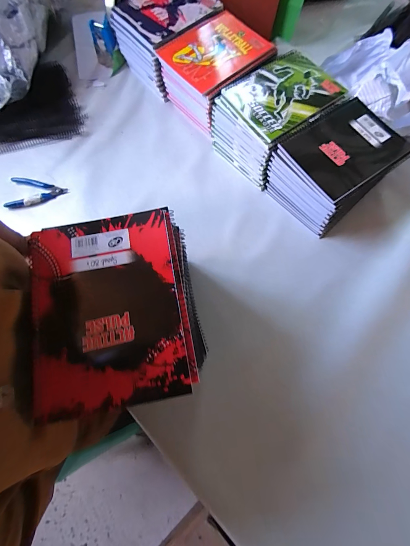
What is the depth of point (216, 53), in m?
0.53
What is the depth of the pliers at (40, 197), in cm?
55.7
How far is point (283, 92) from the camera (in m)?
0.50
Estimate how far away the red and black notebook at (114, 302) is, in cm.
27.1
